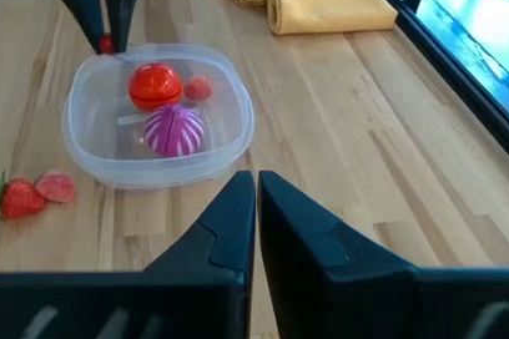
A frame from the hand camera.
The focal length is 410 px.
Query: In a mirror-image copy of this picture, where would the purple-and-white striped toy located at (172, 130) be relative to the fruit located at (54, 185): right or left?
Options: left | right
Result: left
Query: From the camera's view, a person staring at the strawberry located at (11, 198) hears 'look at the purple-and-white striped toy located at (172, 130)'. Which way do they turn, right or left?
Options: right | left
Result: right
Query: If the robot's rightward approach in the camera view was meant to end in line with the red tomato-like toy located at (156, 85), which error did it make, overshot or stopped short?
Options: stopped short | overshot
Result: overshot
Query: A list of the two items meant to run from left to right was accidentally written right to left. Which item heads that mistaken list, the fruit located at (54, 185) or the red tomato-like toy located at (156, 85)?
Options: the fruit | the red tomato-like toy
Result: the red tomato-like toy
